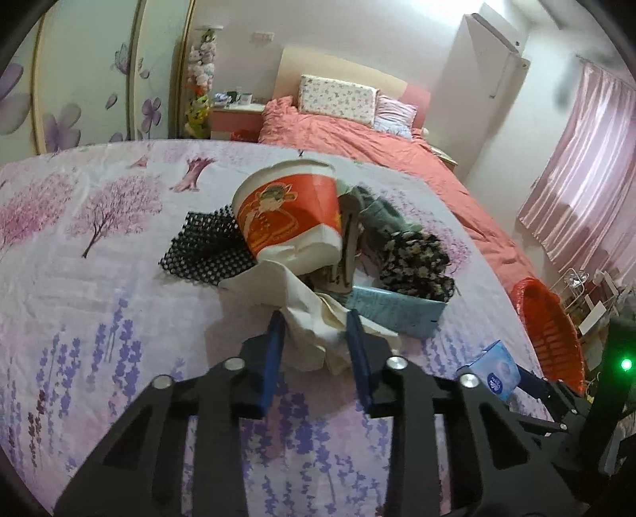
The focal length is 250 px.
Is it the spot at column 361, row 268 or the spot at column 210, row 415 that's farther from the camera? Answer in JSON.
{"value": "spot at column 361, row 268"}
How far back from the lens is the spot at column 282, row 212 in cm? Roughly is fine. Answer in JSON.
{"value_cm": 15}
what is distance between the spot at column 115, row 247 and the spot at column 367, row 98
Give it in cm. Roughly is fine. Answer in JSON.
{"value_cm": 210}
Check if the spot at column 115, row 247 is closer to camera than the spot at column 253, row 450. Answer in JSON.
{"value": false}
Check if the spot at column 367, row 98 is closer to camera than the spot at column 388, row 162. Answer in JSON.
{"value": false}
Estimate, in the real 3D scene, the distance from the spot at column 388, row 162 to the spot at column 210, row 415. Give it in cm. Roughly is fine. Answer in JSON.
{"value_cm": 143}
